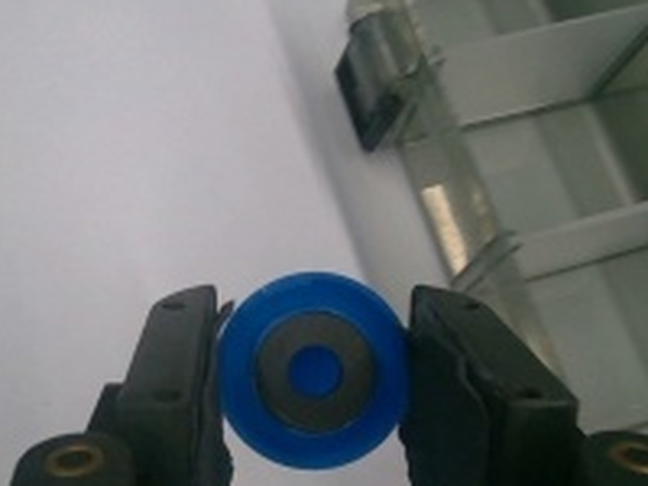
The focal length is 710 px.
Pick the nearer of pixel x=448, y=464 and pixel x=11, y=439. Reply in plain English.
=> That's pixel x=448, y=464.
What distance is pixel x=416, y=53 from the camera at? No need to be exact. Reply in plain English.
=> Somewhere near 18cm.
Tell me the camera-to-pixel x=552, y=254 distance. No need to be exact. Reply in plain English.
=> It's 18cm away.
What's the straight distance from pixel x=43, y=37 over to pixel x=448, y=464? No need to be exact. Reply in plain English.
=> Looks like 18cm.
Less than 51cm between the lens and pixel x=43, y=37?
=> yes
